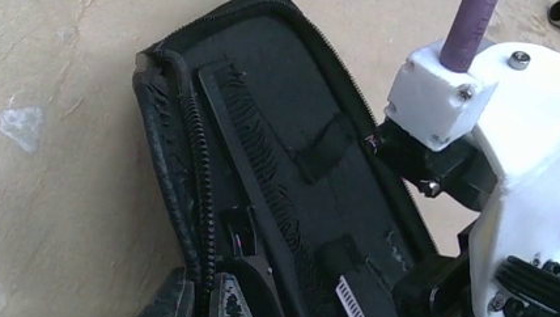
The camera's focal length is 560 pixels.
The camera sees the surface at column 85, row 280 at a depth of 20.0 centimetres.
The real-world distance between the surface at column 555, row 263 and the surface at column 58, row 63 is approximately 18.5 centimetres.
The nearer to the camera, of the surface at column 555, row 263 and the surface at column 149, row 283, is the surface at column 555, row 263.
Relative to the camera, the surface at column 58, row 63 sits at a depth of 21.3 centimetres.
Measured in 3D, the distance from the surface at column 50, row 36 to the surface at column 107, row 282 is 9.7 centimetres.
